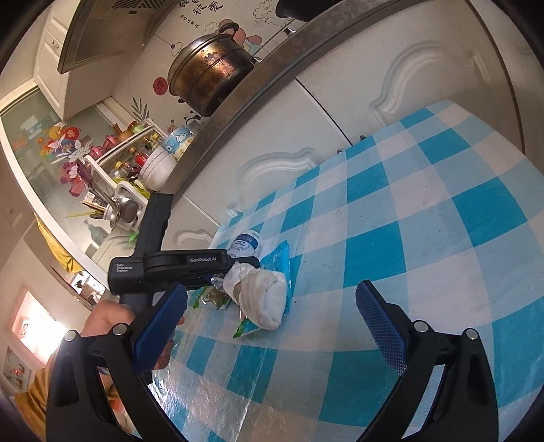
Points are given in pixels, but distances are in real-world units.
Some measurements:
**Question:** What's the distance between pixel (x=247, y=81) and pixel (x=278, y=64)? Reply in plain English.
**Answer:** About 6.0 cm, straight-line.

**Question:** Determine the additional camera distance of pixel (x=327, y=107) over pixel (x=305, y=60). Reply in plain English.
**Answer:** 5.7 cm, approximately.

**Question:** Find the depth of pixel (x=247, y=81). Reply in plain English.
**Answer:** 28.3 cm from the camera.

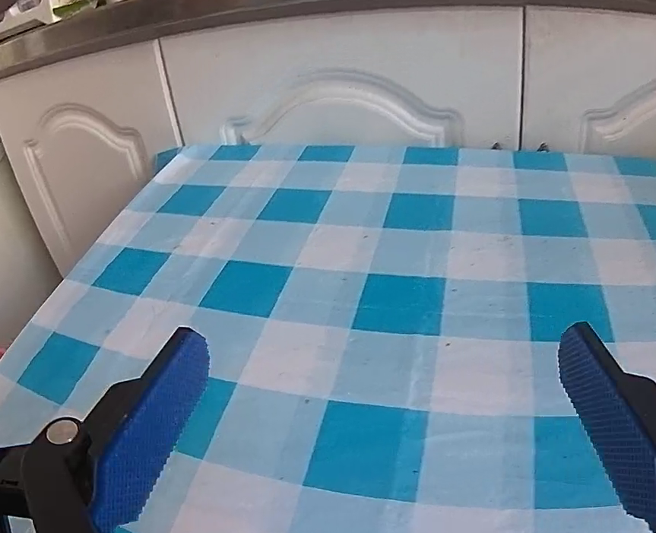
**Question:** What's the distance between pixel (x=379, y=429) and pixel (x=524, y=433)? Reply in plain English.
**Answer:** About 7.7 cm, straight-line.

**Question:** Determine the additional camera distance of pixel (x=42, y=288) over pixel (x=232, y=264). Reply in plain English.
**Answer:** 51.1 cm, approximately.

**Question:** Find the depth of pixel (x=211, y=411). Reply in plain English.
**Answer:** 26.2 cm from the camera.

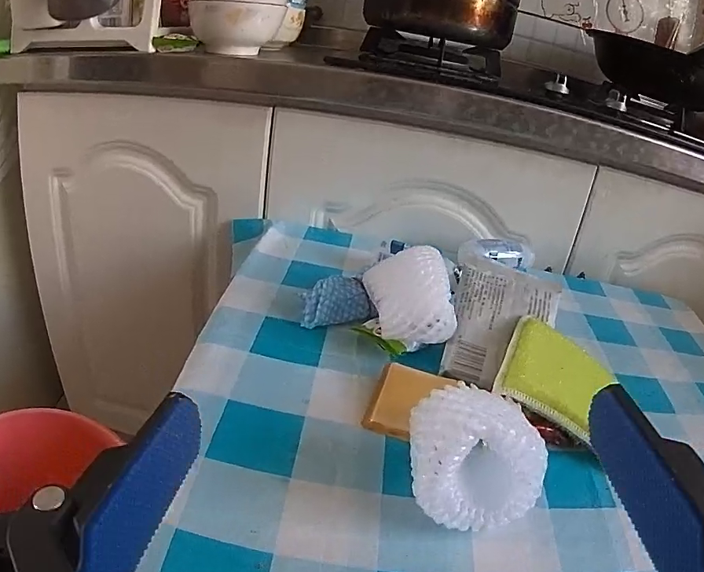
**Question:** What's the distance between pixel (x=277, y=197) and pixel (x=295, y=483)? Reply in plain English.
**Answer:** About 39.4 cm, straight-line.

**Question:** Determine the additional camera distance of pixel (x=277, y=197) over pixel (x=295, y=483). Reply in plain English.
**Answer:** 31.2 cm, approximately.

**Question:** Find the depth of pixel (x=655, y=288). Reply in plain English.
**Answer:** 62.5 cm from the camera.

